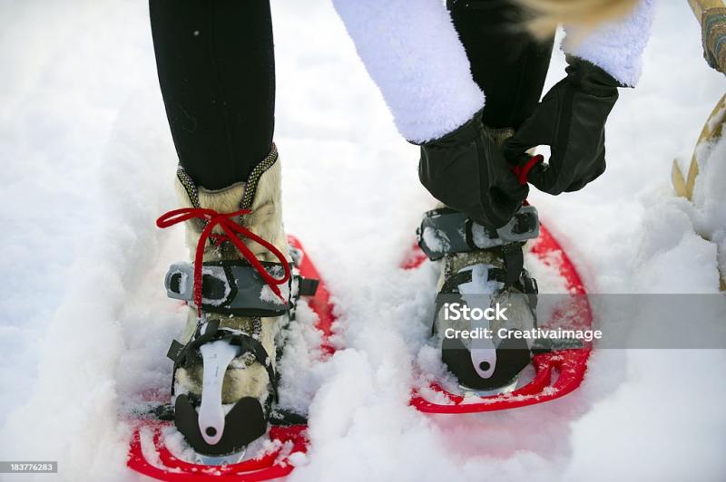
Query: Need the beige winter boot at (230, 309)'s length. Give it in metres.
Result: Around 0.335 metres.
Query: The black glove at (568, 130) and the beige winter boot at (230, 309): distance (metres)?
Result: Around 0.400 metres.
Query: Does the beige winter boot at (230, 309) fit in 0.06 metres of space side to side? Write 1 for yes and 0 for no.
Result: 0
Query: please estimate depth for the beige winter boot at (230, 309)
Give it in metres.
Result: Around 0.988 metres.
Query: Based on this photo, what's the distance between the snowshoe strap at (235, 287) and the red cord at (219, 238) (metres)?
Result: Around 0.056 metres.
